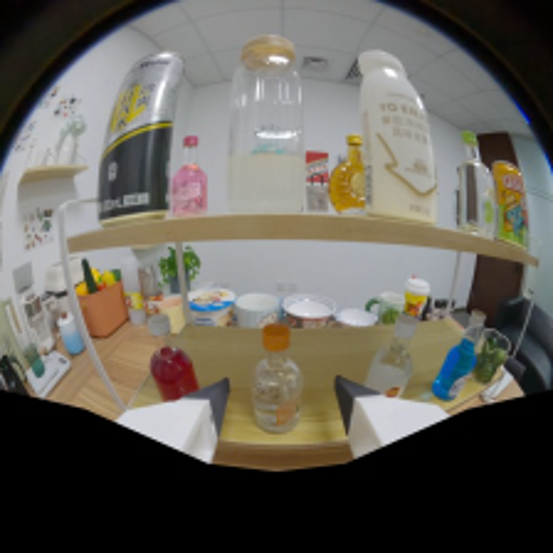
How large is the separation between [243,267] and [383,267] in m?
1.40

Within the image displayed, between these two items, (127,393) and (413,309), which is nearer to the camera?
(127,393)

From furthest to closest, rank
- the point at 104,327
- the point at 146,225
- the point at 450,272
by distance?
1. the point at 450,272
2. the point at 104,327
3. the point at 146,225

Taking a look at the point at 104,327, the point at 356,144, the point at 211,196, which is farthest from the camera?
the point at 211,196

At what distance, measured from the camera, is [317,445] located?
0.449 ft

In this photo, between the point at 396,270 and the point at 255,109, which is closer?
the point at 255,109

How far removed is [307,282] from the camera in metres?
2.05

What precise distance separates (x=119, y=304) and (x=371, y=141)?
0.75m

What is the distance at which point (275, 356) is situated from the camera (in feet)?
0.46

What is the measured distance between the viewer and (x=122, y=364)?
40.6 cm

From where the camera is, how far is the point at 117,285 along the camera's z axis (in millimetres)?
539

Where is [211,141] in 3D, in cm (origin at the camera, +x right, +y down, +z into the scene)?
(-61.3, -127.6, 165.8)

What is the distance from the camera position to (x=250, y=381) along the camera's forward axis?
8.38 inches

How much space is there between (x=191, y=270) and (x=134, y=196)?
1282 mm

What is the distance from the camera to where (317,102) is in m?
1.52

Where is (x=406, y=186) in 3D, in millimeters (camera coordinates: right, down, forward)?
(72, -51, 97)

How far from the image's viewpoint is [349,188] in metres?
0.20

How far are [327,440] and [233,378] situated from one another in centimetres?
12.2

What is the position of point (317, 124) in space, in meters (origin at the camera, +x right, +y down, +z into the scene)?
(0.376, -1.423, 1.598)

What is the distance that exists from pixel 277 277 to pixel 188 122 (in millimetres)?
1839

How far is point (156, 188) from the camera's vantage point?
11.0 cm

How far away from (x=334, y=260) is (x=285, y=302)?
1.50m

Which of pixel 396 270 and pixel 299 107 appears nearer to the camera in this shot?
pixel 299 107
